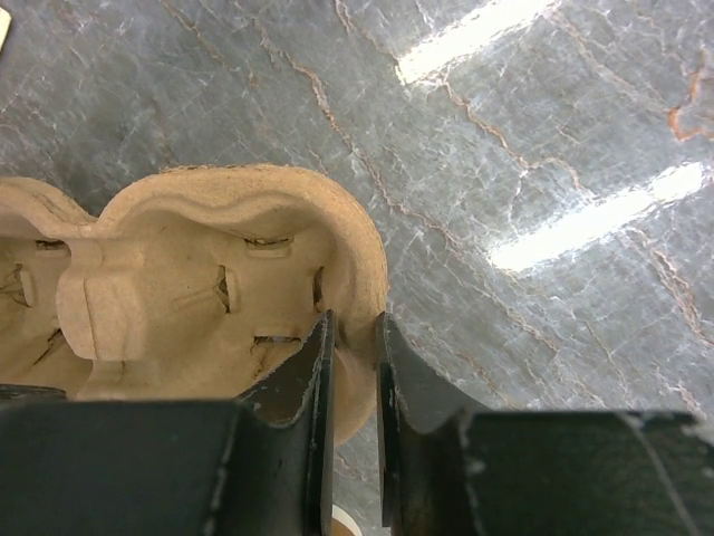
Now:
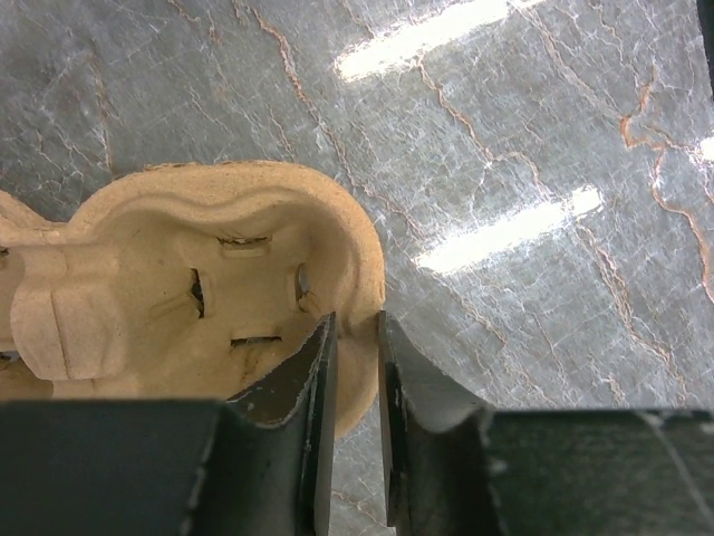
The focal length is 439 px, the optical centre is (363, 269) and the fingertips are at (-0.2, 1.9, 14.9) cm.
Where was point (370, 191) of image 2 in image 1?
[407, 209]
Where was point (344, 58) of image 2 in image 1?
[371, 86]
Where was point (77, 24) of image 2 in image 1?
[141, 87]
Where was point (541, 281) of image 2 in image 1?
[591, 287]
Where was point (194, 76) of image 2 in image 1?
[239, 119]
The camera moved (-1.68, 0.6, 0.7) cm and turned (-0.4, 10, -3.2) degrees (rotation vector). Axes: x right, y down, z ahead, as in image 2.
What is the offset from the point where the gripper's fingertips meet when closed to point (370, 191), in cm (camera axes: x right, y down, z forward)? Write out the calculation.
Same point in image 1: (407, 209)
Lens distortion: small
Without the rotation = (407, 209) rotated by (0.4, -10, 3.2) degrees = (334, 206)
Shift in x = 334 − 370 = -36 px
Pixels from centre = 334 − 363 = -29 px
Depth = (focal length × move right − pixels from centre × move ahead) ÷ shift = (439 × (-1.68) − (-29) × 0.7) ÷ (-36) = (-737.52 − (-20.3)) ÷ (-36) = -717.22 ÷ (-36) = 19.9 cm
Right of the camera = (x − centre x) × depth ÷ focal length = (370 − 363) × 19.9 ÷ 439 = 0.3 cm
Down from the camera = (y − centre y) × depth ÷ focal length = (191 − 269) × 19.9 ÷ 439 = -3.5 cm
Offset = (right, down, depth) − fingertips = (0.3, -3.5, 19.9) − (-0.2, 1.9, 14.9) = (0.5, -5.4, 5.0) cm
Between the fingers? no
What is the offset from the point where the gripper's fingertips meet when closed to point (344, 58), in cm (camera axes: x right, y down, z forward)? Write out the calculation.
Same point in image 1: (371, 86)
Lens distortion: small
Without the rotation = (371, 86) rotated by (0.4, -10, 3.2) degrees = (304, 79)
Shift in x = 304 − 344 = -40 px
Pixels from centre = 304 − 363 = -59 px
Depth = (focal length × move right − pixels from centre × move ahead) ÷ shift = (439 × (-1.68) − (-59) × 0.7) ÷ (-40) = (-737.52 − (-41.3)) ÷ (-40) = -696.22 ÷ (-40) = 17.4 cm
Right of the camera = (x − centre x) × depth ÷ focal length = (344 − 363) × 17.4 ÷ 439 = -0.8 cm
Down from the camera = (y − centre y) × depth ÷ focal length = (58 − 269) × 17.4 ÷ 439 = -8.4 cm
Offset = (right, down, depth) − fingertips = (-0.8, -8.4, 17.4) − (-0.2, 1.9, 14.9) = (-0.6, -10.3, 2.5) cm
Between the fingers? no
